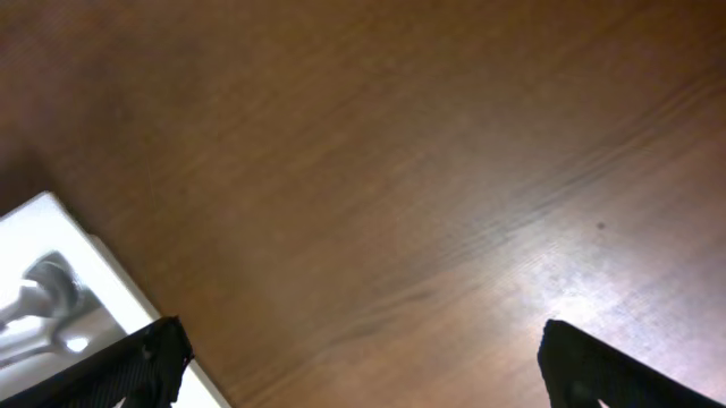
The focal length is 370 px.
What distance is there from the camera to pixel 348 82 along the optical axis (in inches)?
10.00

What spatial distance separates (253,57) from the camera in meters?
0.247

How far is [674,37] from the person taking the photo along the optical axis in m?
0.261

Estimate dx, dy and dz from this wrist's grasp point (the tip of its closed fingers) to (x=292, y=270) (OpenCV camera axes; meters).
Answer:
(-0.050, 0.016, 0.181)

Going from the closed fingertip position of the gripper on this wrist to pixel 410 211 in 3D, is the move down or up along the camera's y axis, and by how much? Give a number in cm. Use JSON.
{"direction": "up", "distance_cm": 2.8}

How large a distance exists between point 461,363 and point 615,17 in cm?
28.2

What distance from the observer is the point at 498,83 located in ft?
0.852

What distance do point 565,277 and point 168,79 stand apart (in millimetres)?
328

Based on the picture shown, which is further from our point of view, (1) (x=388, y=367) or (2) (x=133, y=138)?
(1) (x=388, y=367)

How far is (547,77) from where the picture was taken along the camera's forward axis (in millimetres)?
261

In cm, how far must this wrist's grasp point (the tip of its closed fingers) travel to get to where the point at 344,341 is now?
20.9

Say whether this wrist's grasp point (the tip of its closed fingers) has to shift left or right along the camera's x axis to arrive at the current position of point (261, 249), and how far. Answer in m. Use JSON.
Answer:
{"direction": "left", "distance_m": 0.072}

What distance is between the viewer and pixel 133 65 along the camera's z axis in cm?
24.4

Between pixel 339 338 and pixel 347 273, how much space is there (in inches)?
2.13

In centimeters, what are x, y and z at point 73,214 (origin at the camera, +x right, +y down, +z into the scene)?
(-20.3, 0.9, 25.9)

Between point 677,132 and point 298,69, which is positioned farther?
point 677,132

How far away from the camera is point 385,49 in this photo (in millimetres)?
251

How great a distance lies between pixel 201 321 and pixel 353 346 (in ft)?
0.389

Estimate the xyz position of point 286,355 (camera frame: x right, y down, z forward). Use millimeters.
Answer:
(-58, 120, 288)

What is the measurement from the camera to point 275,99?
25.3 centimetres

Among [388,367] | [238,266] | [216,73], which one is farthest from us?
[388,367]

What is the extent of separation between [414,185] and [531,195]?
9.0 cm

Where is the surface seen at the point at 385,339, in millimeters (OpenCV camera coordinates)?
(20, 108, 291)

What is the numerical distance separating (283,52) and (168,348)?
0.693 ft

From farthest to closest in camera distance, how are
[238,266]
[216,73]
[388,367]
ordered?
[388,367] > [238,266] > [216,73]

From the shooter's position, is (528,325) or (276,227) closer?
(276,227)

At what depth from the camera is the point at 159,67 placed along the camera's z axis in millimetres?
245
